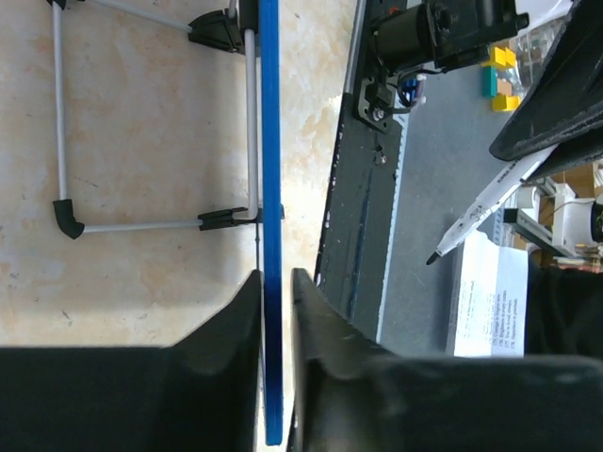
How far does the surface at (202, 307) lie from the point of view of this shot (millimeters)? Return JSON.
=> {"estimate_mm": 322}
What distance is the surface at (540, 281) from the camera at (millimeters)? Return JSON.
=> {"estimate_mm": 1033}
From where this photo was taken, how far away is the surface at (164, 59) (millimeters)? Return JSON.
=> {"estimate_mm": 296}
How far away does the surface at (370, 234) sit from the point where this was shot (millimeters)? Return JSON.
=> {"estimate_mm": 487}
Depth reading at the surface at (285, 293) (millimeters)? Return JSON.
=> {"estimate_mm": 392}
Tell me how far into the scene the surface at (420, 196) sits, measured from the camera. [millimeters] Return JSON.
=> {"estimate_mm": 573}
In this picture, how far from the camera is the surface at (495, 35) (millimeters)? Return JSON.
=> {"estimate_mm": 383}
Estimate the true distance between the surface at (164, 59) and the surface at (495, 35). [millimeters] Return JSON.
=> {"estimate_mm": 298}
